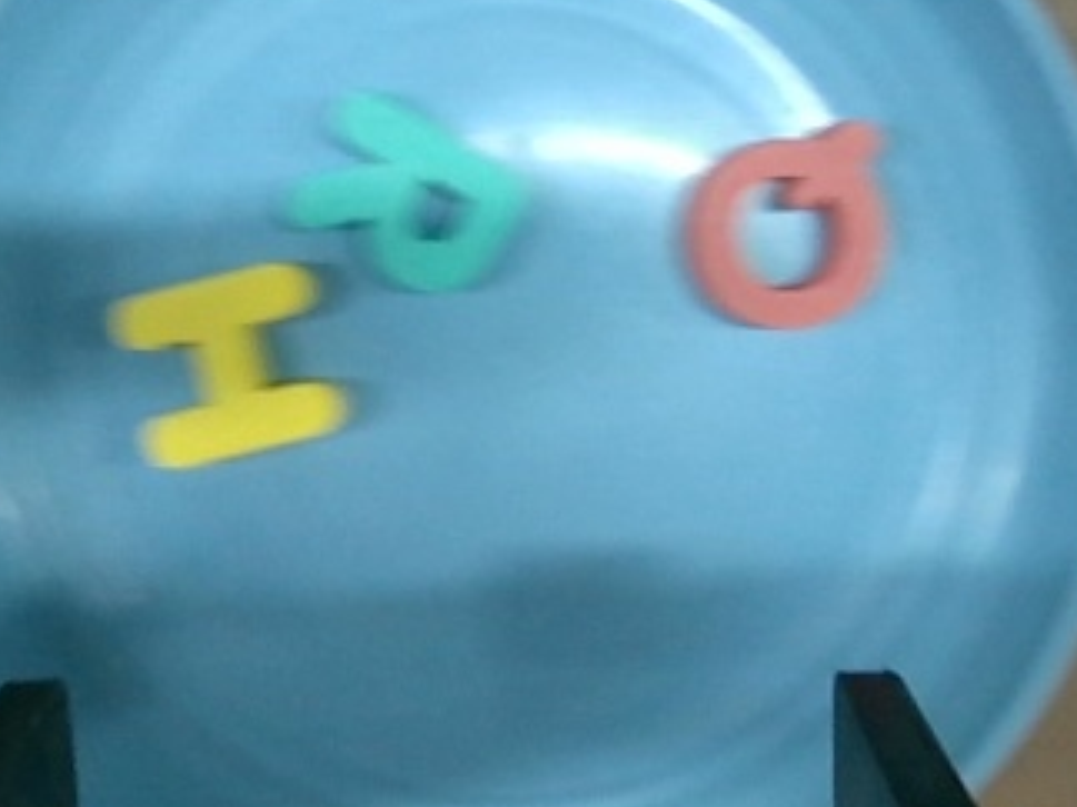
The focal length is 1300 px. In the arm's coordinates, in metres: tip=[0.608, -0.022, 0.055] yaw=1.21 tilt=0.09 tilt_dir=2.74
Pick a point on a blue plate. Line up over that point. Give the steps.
Blue plate: pixel (448, 648)
Where the gripper would land: (473, 563)
Error right in the image ~ -0.004 m
Error up in the image ~ -0.014 m
Image right, in the arm's axes = (cos(yaw), sin(yaw)) = (cos(1.21), sin(1.21)) = (0.353, 0.936)
Image up, in the arm's axes = (-sin(yaw), cos(yaw)) = (-0.936, 0.353)
Move = error right * image right + error up * image up = -0.004 * (0.353, 0.936) + (-0.014) * (-0.936, 0.353) = (0.012, -0.009) m
Target = tip + move = (0.608, -0.022) + (0.012, -0.009) = (0.620, -0.031) m
Length of the move = sqrt(0.012**2 + (-0.009)**2) = 0.015 m
Lined up before moving (within 0.02 m)? 0.015 < 0.02, so yes
